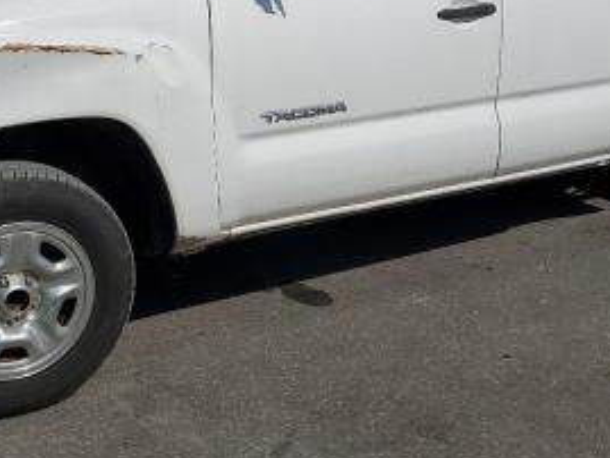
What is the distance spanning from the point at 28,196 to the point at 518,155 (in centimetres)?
201

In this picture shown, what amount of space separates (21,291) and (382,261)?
6.26 feet

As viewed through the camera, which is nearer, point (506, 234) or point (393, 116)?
point (393, 116)

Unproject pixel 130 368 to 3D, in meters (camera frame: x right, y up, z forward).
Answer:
(-0.58, -0.46, 4.14)

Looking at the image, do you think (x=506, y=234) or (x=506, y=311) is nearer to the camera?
(x=506, y=311)

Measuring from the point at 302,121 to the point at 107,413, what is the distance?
3.77 feet

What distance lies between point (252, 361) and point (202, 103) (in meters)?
0.91

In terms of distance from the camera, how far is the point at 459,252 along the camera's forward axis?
5.30 meters

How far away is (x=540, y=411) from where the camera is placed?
3.85 meters

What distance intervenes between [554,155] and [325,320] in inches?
45.7

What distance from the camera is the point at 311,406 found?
387 centimetres

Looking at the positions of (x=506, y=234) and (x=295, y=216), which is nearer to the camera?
(x=295, y=216)

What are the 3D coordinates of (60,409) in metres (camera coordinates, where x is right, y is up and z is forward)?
(-0.76, -0.56, 3.85)

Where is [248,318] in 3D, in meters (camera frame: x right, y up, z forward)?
(-0.21, -0.33, 4.56)

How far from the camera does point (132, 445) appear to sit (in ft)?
11.9

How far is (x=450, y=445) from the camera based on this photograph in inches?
143

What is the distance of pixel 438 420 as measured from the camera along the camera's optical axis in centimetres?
379

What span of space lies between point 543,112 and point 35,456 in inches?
92.6

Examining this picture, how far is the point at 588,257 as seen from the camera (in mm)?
5259

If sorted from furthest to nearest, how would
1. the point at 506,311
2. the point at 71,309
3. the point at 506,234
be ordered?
1. the point at 506,234
2. the point at 506,311
3. the point at 71,309

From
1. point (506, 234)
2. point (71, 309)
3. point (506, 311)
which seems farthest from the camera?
point (506, 234)

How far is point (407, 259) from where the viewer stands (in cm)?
521

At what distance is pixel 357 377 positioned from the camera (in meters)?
4.07
